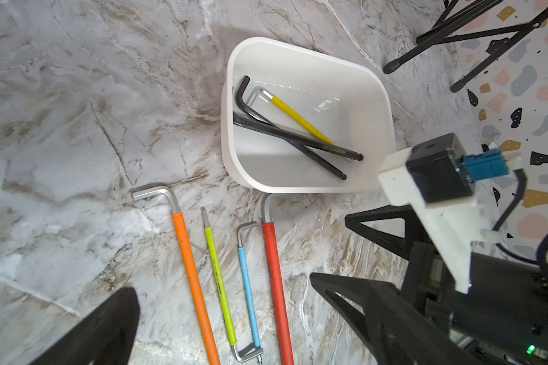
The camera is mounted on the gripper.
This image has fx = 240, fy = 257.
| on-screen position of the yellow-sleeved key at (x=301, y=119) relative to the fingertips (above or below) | Above. |
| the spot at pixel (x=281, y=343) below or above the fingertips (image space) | Below. |
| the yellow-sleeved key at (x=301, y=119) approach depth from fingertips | 26 cm. |
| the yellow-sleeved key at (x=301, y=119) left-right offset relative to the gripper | Right by 7 cm. |
